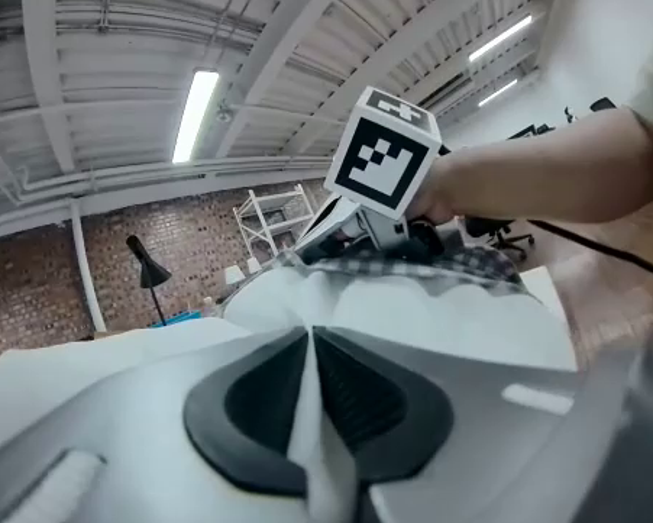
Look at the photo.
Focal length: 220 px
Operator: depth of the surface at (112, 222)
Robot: Maybe 1.94 meters.
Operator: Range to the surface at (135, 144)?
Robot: Roughly 1.82 meters from the viewpoint.
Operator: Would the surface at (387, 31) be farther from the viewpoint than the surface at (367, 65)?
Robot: No.
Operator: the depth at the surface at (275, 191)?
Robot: About 3.77 meters from the camera.
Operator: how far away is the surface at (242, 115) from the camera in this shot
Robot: Depth: 1.96 meters.
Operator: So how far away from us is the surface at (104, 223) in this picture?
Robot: Looks like 1.87 meters.
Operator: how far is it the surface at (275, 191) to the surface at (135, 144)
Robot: 2.40 meters or so.
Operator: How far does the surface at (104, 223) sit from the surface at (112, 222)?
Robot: Close to 0.09 meters.
